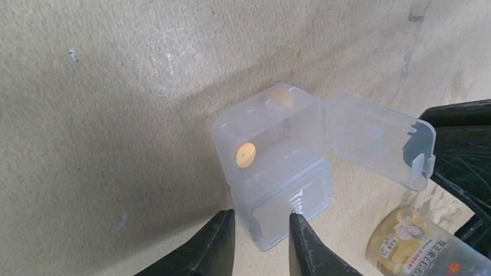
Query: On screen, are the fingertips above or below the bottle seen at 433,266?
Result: Above
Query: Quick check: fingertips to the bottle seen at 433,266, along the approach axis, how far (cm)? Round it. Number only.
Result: 2
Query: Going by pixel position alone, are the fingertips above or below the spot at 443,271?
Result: Above
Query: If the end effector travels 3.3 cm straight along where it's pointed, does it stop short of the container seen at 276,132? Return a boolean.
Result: False
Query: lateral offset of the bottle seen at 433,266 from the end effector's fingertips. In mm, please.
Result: right: 102
